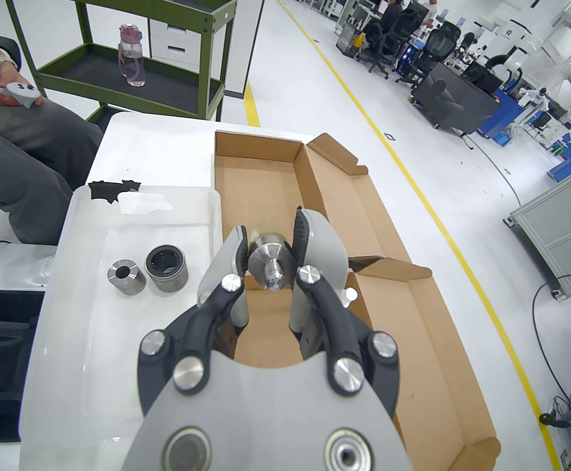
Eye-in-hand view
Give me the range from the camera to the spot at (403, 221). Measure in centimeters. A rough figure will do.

Maybe 156 centimeters.

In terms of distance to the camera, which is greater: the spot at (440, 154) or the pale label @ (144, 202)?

Looks like the spot at (440, 154).

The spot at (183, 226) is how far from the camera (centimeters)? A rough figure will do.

Looks like 40 centimeters.

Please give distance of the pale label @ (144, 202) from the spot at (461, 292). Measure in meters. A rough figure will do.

Around 1.85 meters.

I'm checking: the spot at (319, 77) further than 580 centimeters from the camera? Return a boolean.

False

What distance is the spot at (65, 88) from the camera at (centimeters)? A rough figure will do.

That's 73 centimeters.

